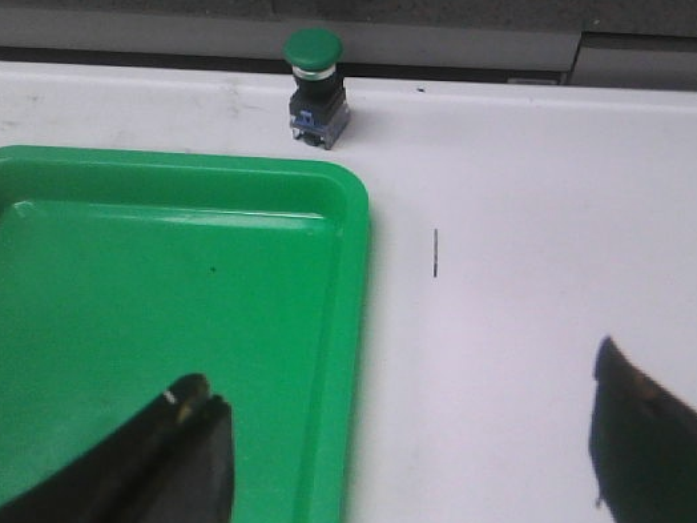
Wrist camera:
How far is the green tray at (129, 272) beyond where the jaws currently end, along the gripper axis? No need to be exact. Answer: It's 27 centimetres.
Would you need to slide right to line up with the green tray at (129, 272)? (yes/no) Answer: No.
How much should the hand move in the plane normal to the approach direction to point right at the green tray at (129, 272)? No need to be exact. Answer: Shift 16 centimetres left and 9 centimetres down.
